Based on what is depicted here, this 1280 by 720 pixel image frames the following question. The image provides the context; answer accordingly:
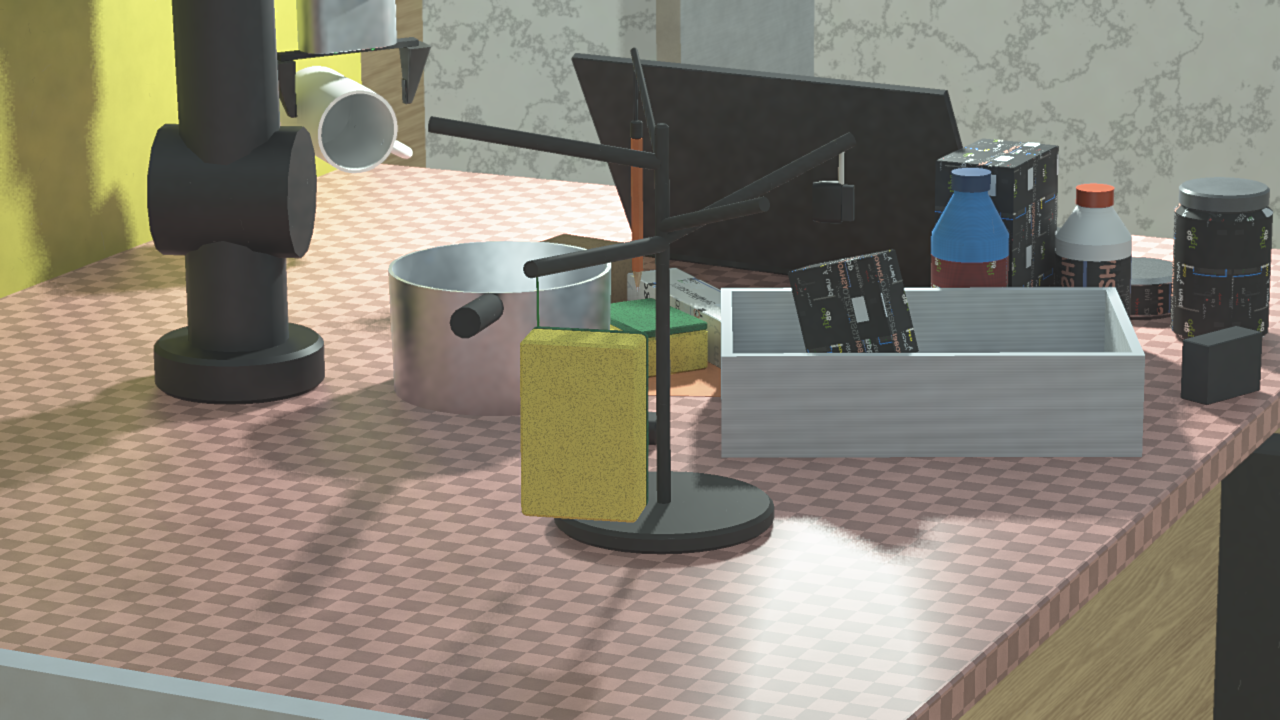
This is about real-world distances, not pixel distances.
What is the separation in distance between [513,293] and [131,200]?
0.67 m

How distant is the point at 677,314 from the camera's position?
2.87 metres

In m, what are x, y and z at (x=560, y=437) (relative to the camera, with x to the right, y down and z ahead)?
(-0.049, 0.048, 2.276)

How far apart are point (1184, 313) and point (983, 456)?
1.202ft

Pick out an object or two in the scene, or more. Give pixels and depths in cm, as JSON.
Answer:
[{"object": "laptop", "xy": [768, 134], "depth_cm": 303.6}, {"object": "jar", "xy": [1221, 256], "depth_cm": 288.3}]

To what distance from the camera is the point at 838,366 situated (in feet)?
8.53

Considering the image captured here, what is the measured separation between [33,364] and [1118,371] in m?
0.87

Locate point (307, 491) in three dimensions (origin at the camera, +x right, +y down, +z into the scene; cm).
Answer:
(-23.1, 9.2, 254.9)

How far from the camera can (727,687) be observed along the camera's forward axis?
7.093 ft

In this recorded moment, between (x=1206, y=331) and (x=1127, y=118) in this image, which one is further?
(x=1127, y=118)

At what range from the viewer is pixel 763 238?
313.1 centimetres

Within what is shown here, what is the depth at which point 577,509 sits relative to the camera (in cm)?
228.6

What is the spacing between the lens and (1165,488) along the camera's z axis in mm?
2540

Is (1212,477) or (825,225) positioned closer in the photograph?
(1212,477)

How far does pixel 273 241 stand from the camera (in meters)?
2.75

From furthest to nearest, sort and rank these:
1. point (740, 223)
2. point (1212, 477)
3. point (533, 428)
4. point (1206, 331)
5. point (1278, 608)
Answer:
point (1278, 608) > point (740, 223) > point (1206, 331) > point (1212, 477) > point (533, 428)

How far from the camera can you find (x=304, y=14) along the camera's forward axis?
10.304 ft

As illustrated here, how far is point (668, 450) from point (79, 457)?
1.499 ft
